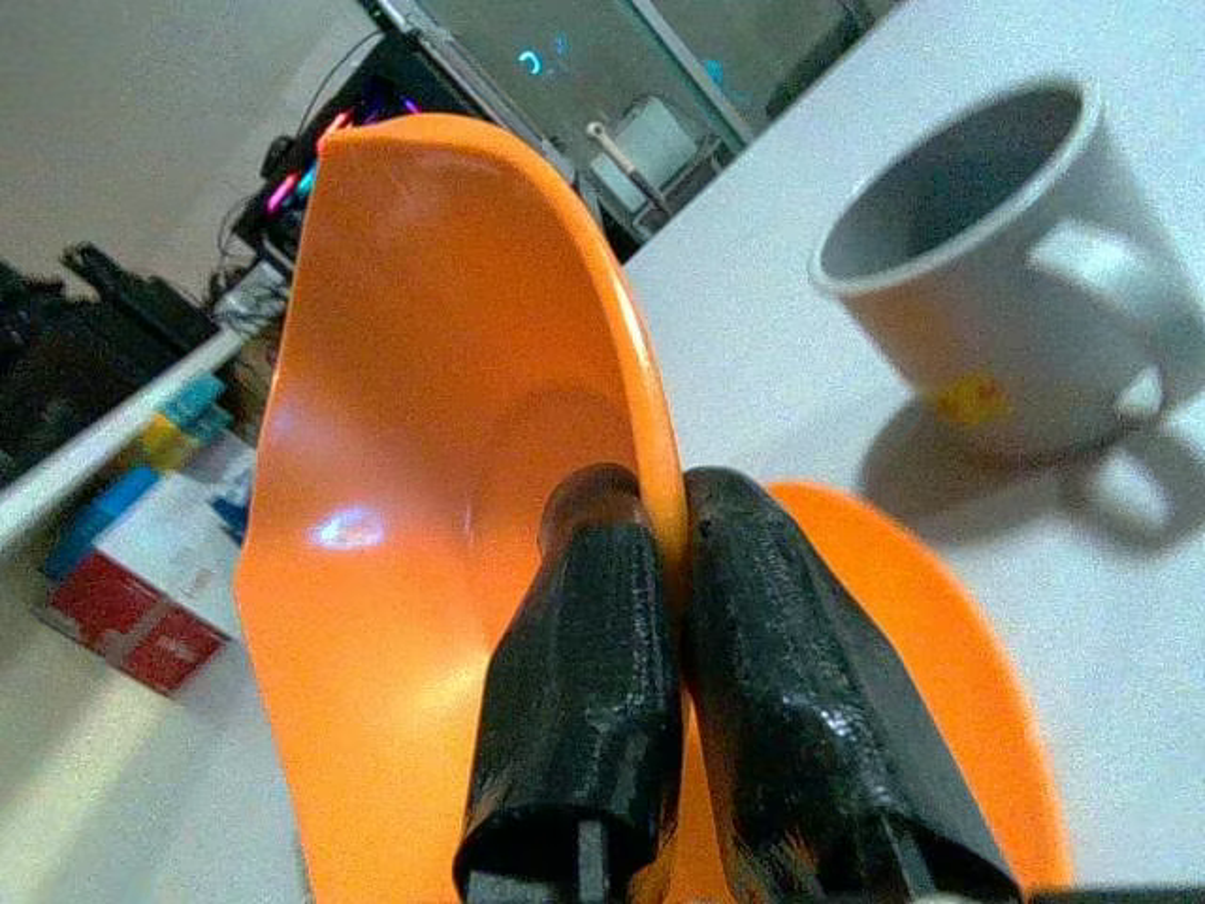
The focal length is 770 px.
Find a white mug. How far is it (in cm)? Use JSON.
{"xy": [998, 283], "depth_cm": 18.0}
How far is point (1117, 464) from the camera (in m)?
0.194
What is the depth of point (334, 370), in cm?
19.5
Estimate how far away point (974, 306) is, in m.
0.185
